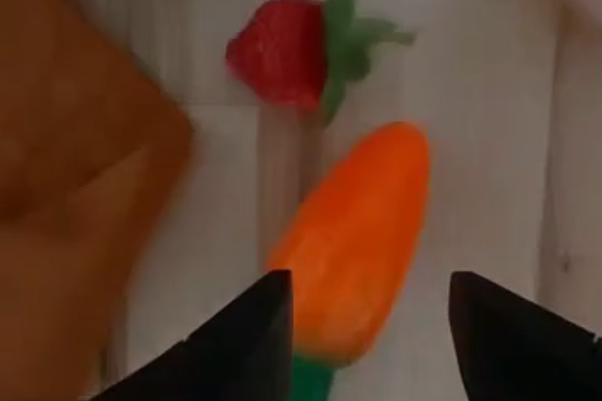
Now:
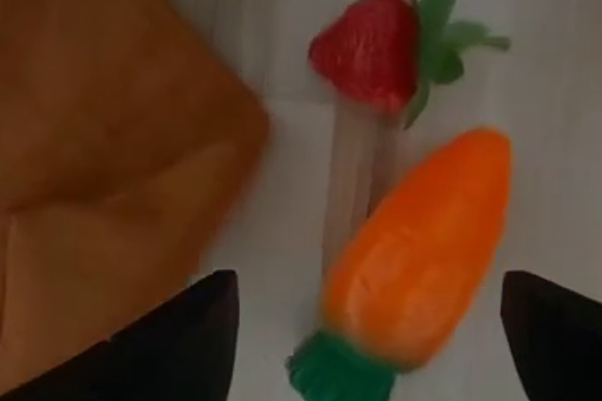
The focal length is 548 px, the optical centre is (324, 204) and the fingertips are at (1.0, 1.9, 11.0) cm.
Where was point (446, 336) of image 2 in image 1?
[375, 330]
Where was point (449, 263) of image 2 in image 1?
[374, 257]
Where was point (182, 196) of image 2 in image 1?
[107, 208]
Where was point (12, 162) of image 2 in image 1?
out of view
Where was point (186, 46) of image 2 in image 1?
[102, 59]
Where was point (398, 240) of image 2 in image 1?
[322, 238]
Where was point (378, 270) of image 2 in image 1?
[305, 268]
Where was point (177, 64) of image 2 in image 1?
[94, 80]
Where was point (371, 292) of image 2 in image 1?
[300, 290]
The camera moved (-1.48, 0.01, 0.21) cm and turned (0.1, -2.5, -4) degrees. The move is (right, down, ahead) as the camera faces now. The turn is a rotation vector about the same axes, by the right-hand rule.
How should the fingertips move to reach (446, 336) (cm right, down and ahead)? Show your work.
Match in image 1: (375, 330)
Lens distortion: small
With the camera's turn undone = (375, 330) rotated by (-0.1, 2.5, 4) degrees = (390, 336)
Shift in x = 390 − 446 = -56 px
Pixels from centre = 390 − 324 = 66 px
Depth = (focal length × move right − pixels from centre × move ahead) ÷ shift = (548 × (-1.48) − 66 × 0.21) ÷ (-56) = (-811.04 − 13.86) ÷ (-56) = -824.9 ÷ (-56) = 14.7 cm
Right of the camera = (x − centre x) × depth ÷ focal length = (446 − 324) × 14.7 ÷ 548 = 3.3 cm
Down from the camera = (y − centre y) × depth ÷ focal length = (336 − 204) × 14.7 ÷ 548 = 3.5 cm
Offset = (right, down, depth) − fingertips = (3.3, 3.5, 14.7) − (1.0, 1.9, 11.0) = (2.3, 1.6, 3.7) cm
Between the fingers? no
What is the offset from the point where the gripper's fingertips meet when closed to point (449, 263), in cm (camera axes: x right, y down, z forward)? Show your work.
Match in image 1: (374, 257)
Lens distortion: small
With the camera's turn undone = (374, 257) rotated by (-0.1, 2.5, 4) degrees = (394, 262)
Shift in x = 394 − 449 = -55 px
Pixels from centre = 394 − 324 = 70 px
Depth = (focal length × move right − pixels from centre × move ahead) ÷ shift = (548 × (-1.48) − 70 × 0.21) ÷ (-55) = (-811.04 − 14.7) ÷ (-55) = -825.74 ÷ (-55) = 15.0 cm
Right of the camera = (x − centre x) × depth ÷ focal length = (449 − 324) × 15.0 ÷ 548 = 3.4 cm
Down from the camera = (y − centre y) × depth ÷ focal length = (263 − 204) × 15.0 ÷ 548 = 1.6 cm
Offset = (right, down, depth) − fingertips = (3.4, 1.6, 15.0) − (1.0, 1.9, 11.0) = (2.4, -0.3, 4.0) cm
Between the fingers? no
